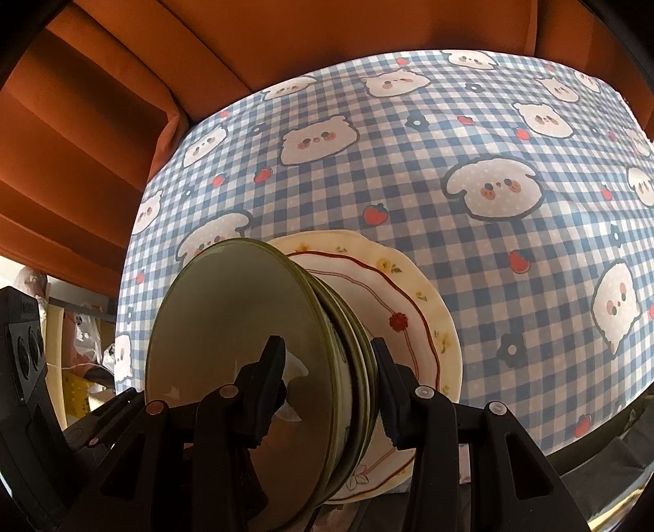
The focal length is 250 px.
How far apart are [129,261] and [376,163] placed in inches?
16.59

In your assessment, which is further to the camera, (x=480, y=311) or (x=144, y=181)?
(x=144, y=181)

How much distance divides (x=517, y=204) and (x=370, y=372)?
22.5cm

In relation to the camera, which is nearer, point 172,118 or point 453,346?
point 453,346

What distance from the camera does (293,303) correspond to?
4.63 inches

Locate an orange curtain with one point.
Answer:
(123, 102)

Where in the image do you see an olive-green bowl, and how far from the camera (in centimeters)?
[229, 327], 13.1 centimeters

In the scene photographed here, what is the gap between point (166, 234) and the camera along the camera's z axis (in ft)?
1.058

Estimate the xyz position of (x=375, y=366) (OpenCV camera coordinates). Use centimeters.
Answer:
(2.0, 3.3, 9.4)

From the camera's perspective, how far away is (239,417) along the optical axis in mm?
67

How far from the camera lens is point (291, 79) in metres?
0.351

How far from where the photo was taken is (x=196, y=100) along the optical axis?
1.130ft

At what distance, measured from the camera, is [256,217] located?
0.271m

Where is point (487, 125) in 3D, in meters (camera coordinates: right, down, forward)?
(0.200, -0.191, 0.218)

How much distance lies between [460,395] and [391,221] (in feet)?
0.535

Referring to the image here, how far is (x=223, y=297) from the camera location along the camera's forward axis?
12.4cm

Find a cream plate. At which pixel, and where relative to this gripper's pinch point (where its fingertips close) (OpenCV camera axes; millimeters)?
(413,306), offset (52, -21, 17)

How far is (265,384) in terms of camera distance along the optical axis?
0.266 feet

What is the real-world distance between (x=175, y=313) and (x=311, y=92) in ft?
1.249

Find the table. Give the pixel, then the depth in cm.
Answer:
(449, 164), 21.9 cm
